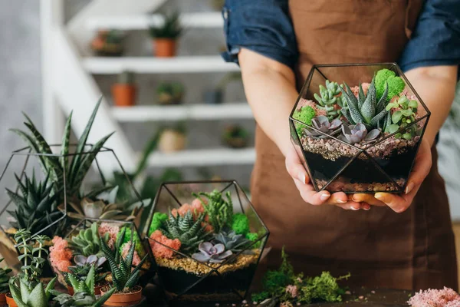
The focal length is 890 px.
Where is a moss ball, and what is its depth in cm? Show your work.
Location: (382, 80)
Endpoints: (377, 99), (387, 69)
Span in pixels = sqrt((387 - 377)^2 + (99 - 69)^2) = 32 px
True span: about 4.9 cm
Distance = focal length * true span / span in pixels = 890 * 4.9 / 32 = 136.3 cm
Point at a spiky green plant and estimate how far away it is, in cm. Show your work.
Location: (64, 160)
Endpoints: (24, 113), (83, 179)
Span in pixels = sqrt((83 - 24)^2 + (179 - 113)^2) = 89 px
True span: about 15.2 cm
Distance = focal length * true span / span in pixels = 890 * 15.2 / 89 = 152.0 cm
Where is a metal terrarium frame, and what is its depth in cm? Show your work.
Location: (355, 148)
Endpoints: (292, 137), (430, 114)
Span in pixels = sqrt((430 - 292)^2 + (137 - 114)^2) = 140 px
True span: about 22.2 cm
Distance = focal length * true span / span in pixels = 890 * 22.2 / 140 = 141.1 cm
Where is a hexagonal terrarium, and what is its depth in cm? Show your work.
Location: (358, 127)
Endpoints: (326, 66), (392, 192)
Span in pixels = sqrt((392 - 326)^2 + (192 - 66)^2) = 142 px
True span: about 21.5 cm
Distance = focal length * true span / span in pixels = 890 * 21.5 / 142 = 134.8 cm
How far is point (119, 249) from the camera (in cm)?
139.8
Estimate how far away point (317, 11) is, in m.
1.884
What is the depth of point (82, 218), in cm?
146.5
